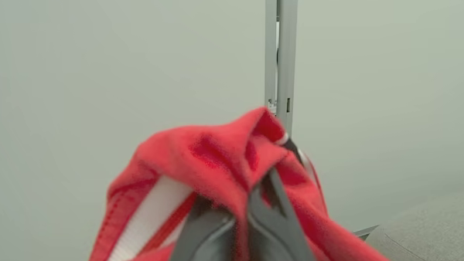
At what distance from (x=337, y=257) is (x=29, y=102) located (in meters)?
0.661

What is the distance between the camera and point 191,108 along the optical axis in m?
0.783

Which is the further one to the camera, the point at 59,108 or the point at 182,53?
the point at 182,53

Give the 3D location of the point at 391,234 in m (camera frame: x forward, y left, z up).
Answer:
(0.619, -0.264, -0.171)

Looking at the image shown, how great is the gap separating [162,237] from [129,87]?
0.656 metres

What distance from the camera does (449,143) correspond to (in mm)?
1228

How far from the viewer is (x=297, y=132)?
3.008 feet

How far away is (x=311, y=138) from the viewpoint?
3.104 feet

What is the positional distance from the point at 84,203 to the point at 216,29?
0.429 metres

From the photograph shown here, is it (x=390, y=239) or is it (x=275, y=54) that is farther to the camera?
(x=275, y=54)

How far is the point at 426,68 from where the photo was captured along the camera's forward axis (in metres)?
1.089

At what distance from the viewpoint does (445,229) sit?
590mm

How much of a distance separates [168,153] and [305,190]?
4.3cm

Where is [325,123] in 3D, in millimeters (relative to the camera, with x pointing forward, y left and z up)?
(960, -239, 17)

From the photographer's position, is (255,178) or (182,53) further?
(182,53)

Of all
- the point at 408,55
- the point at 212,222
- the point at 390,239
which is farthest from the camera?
the point at 408,55

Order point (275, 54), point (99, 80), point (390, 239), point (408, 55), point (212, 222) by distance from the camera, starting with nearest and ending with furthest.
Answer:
point (212, 222) < point (390, 239) < point (99, 80) < point (275, 54) < point (408, 55)

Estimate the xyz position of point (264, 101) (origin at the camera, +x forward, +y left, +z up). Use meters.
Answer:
(0.852, -0.073, 0.068)

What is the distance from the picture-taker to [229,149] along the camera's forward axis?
0.265ft

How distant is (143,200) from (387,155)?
1.112m

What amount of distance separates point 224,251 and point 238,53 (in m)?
0.758

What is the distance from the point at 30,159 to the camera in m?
0.658

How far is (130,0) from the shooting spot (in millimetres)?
679
